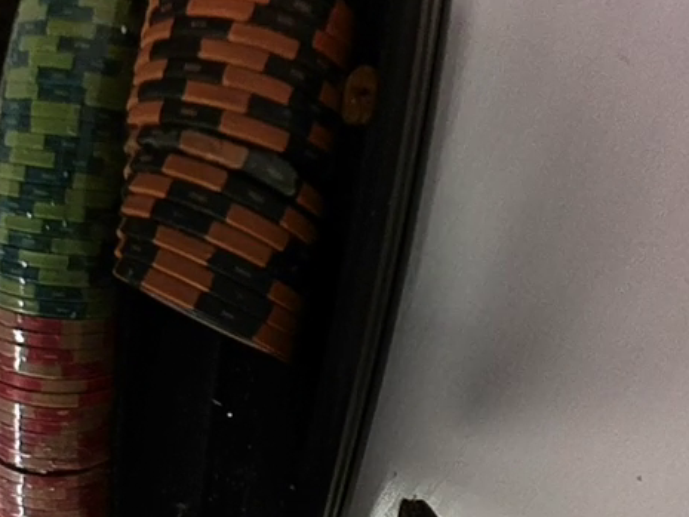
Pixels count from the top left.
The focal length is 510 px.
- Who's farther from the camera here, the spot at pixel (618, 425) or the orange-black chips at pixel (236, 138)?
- The spot at pixel (618, 425)
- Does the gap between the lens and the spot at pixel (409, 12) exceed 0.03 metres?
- Yes
